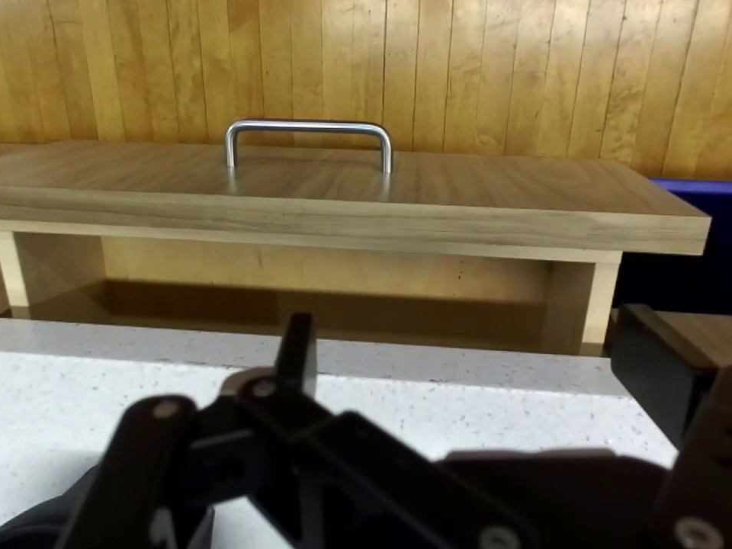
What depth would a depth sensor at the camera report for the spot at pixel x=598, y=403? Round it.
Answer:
By my estimate, the spot at pixel x=598, y=403 is 26cm from the camera.
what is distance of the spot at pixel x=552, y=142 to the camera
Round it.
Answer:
In camera coordinates, the spot at pixel x=552, y=142 has a depth of 104cm.
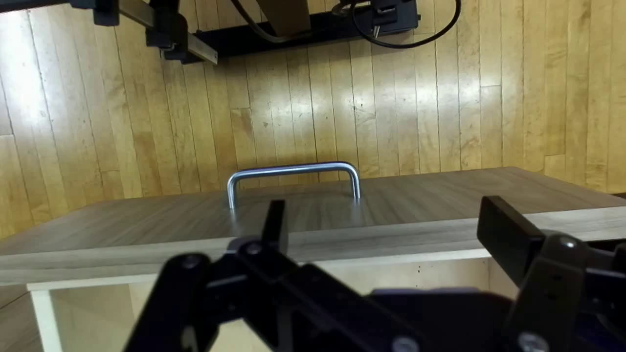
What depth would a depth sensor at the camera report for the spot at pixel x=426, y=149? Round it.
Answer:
By my estimate, the spot at pixel x=426, y=149 is 102cm from the camera.
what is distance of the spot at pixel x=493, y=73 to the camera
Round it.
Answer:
In camera coordinates, the spot at pixel x=493, y=73 has a depth of 98cm.
